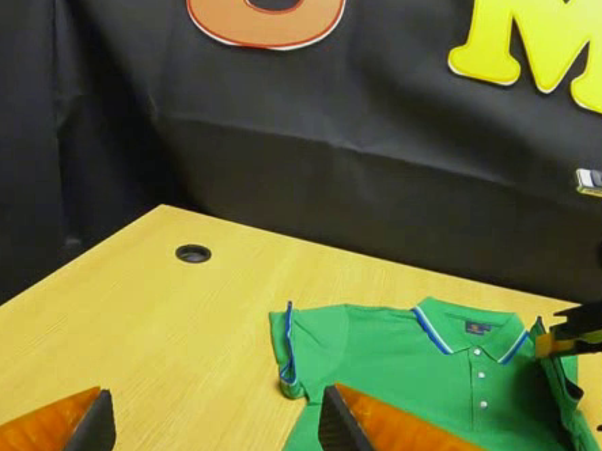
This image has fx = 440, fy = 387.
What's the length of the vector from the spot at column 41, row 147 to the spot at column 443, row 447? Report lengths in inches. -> 30.2 inches.
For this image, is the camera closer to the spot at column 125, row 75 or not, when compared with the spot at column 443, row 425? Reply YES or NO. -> NO.
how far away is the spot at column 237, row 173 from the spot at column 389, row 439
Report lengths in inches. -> 25.1 inches.
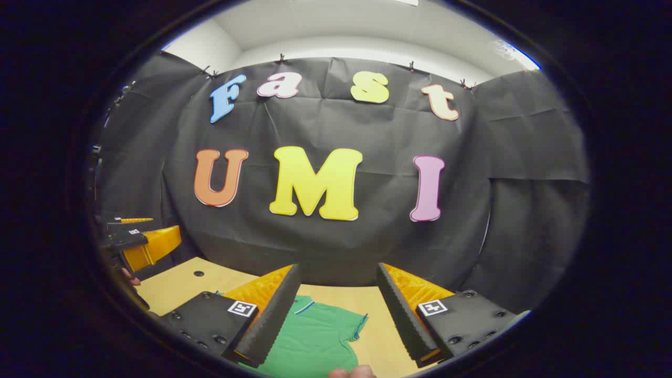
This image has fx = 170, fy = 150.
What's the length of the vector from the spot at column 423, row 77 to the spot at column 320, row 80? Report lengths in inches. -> 29.2 inches.
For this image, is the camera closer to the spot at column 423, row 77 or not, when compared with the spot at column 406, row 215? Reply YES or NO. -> NO.
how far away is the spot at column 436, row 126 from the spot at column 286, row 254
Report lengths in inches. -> 39.8 inches.
